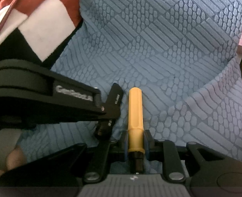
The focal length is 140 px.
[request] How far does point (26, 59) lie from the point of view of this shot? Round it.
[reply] I'd say 24cm.
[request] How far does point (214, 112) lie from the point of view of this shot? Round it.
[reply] I'd say 17cm.
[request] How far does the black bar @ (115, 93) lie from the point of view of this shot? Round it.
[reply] I'd say 21cm.
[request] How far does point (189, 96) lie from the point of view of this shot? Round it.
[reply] I'd say 19cm.
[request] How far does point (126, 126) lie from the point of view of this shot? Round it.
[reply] I'd say 18cm.
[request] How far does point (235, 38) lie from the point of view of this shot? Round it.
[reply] I'd say 19cm.
